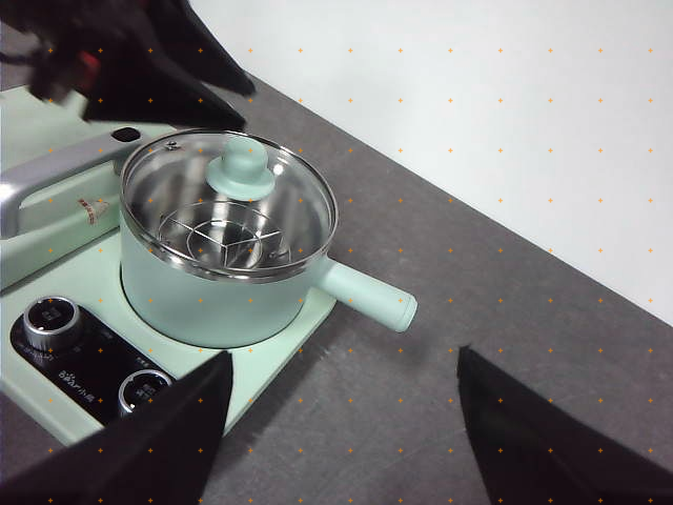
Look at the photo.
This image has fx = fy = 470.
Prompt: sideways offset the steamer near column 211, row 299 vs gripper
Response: Probably 9.0 centimeters to the left.

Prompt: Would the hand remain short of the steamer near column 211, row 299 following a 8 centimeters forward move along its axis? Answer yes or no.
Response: yes

